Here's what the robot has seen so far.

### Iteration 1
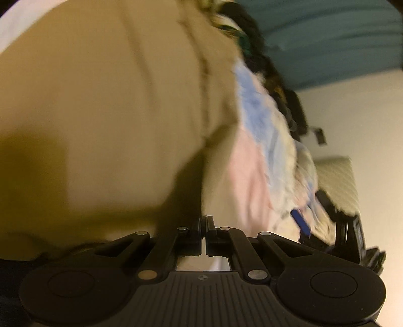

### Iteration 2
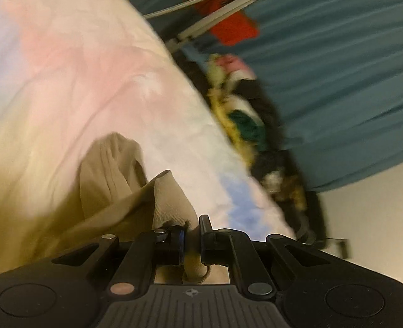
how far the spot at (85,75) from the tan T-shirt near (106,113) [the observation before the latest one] ~3.9 cm
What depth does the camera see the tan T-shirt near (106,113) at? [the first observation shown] ~13.3 cm
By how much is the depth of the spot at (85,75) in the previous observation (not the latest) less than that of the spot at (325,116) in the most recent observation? 138.5 cm
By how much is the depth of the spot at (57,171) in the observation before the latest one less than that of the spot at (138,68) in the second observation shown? 30.2 cm
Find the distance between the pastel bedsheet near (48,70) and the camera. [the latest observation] ~24.3 cm
